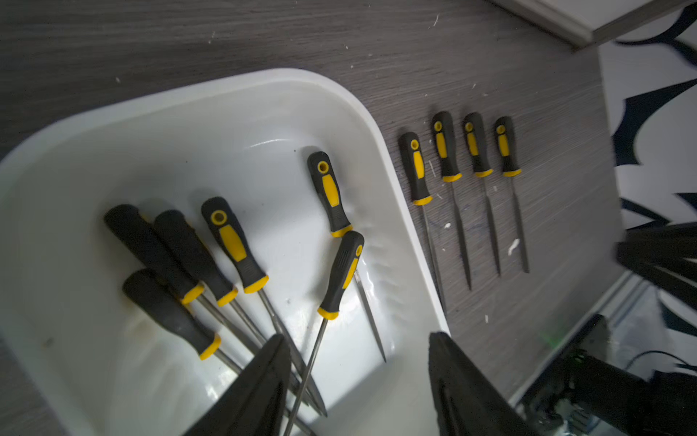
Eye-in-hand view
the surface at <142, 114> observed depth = 3.7 inches
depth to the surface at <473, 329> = 10.5 inches
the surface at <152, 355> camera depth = 5.3 inches
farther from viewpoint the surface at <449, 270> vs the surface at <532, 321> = the surface at <532, 321>
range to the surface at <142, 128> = 4.0 inches
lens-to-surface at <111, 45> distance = 5.4 inches
